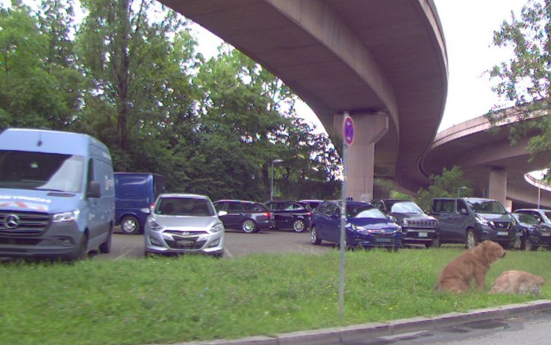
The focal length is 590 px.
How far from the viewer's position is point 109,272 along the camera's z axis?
9.36 m

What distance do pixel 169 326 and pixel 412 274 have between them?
19.6 ft

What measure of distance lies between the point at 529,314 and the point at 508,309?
538 mm

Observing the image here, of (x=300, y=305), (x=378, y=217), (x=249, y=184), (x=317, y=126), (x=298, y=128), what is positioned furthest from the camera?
(x=317, y=126)

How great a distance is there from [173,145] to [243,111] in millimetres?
6643

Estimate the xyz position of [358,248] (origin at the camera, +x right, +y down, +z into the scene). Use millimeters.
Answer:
(2182, 1904, 15324)

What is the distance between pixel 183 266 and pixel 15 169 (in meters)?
4.42

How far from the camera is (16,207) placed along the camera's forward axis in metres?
9.96

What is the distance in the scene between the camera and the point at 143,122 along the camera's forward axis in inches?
1411

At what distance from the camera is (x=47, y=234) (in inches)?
395

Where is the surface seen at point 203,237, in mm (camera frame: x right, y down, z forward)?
(-1570, 1389, 13049)

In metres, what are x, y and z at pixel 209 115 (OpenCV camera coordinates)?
(-4.76, -3.94, 44.26)

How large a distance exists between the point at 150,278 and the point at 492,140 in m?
62.5

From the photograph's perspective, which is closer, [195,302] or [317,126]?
[195,302]

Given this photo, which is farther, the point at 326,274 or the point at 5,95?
the point at 5,95

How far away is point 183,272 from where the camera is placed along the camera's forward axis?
9903 mm

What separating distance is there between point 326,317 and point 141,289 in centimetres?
267

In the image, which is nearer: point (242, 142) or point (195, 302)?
point (195, 302)

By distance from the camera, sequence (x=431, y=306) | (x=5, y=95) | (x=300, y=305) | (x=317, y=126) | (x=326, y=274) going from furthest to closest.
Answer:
1. (x=317, y=126)
2. (x=5, y=95)
3. (x=326, y=274)
4. (x=431, y=306)
5. (x=300, y=305)

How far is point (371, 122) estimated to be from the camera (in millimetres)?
42339

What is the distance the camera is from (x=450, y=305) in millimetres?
9698

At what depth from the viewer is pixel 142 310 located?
754 centimetres

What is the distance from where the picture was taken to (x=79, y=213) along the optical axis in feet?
35.7
